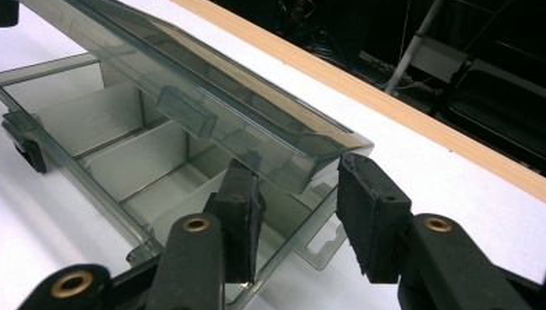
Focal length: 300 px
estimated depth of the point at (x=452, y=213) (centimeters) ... 23.2
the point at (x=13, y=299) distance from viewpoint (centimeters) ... 13.6
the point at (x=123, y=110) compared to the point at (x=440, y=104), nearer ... point at (x=123, y=110)
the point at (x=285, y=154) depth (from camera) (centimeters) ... 7.2
